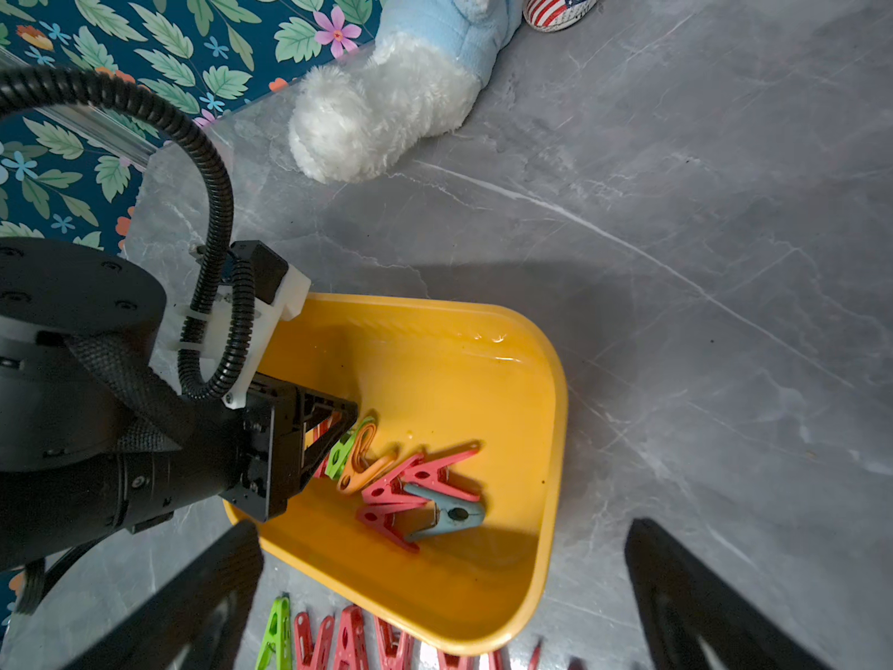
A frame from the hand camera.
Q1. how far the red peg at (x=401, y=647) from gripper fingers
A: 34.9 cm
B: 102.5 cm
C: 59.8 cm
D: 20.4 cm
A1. D: 20.4 cm

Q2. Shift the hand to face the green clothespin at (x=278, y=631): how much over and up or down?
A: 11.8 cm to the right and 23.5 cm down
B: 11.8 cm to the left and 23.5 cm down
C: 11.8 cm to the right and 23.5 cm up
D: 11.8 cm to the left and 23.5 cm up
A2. B: 11.8 cm to the left and 23.5 cm down

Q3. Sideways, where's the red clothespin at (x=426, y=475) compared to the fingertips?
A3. 0.4 cm to the left

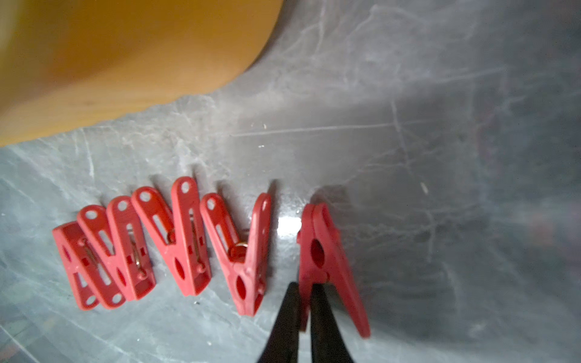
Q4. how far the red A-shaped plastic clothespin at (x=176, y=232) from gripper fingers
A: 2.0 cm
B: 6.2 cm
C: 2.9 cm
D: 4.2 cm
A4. B: 6.2 cm

